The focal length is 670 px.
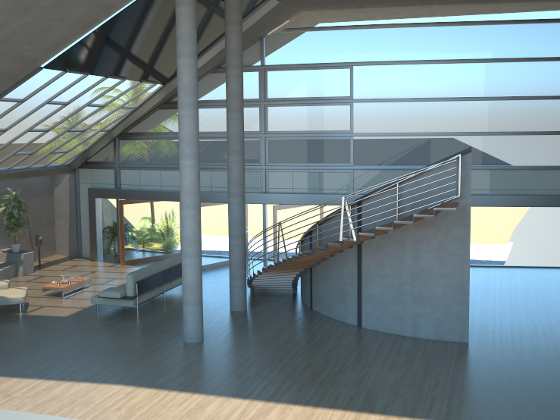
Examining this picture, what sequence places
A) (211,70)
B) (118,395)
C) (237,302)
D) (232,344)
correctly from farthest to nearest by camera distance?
(211,70) → (237,302) → (232,344) → (118,395)

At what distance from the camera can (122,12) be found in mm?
12495

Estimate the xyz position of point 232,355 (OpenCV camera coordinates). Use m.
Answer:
(-0.84, 2.58, 11.98)

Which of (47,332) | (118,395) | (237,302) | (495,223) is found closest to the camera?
(118,395)

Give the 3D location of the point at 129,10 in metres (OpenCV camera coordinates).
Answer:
(-2.83, -3.73, 12.57)

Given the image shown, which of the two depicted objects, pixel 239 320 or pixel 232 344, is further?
pixel 239 320

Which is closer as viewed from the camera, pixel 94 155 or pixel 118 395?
pixel 118 395

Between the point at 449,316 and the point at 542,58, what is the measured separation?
801cm

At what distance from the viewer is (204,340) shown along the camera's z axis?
1287 cm

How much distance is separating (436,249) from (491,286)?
5.21 m

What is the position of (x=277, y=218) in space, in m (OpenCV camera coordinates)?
(-0.06, 0.24, 18.28)

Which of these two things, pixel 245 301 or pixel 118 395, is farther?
pixel 245 301

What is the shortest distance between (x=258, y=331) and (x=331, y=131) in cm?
668

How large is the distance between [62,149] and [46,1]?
338 inches

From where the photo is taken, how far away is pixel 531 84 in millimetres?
16997

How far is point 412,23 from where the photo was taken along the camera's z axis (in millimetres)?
17188

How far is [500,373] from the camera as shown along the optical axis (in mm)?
10922

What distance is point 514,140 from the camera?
678 inches

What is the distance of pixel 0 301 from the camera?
14.8m

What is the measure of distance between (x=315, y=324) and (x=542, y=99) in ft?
27.8

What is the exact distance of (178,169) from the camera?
19.6 meters

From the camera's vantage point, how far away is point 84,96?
1576 cm

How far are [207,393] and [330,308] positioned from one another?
4618mm
